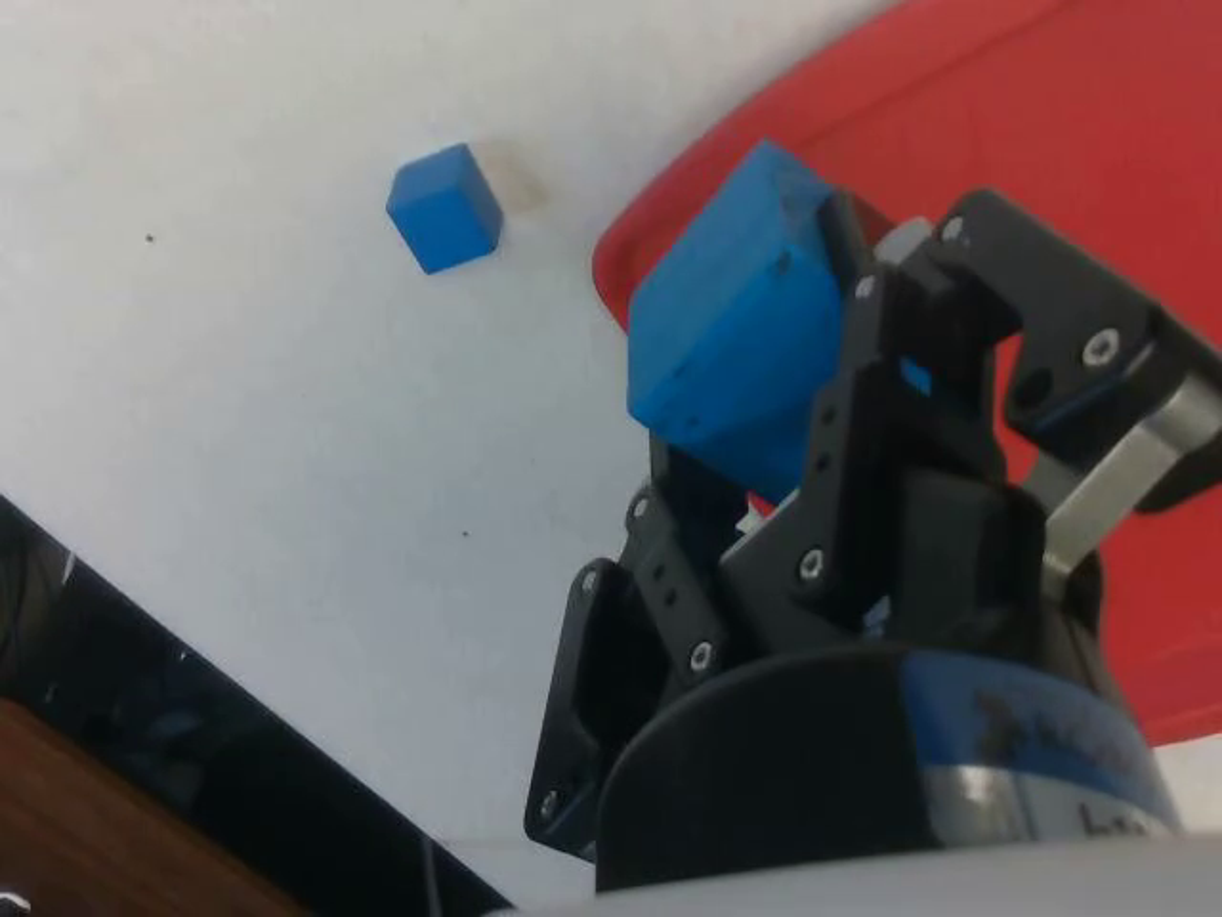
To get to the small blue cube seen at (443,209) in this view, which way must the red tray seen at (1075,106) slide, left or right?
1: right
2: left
2

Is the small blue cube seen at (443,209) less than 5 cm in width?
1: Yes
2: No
1

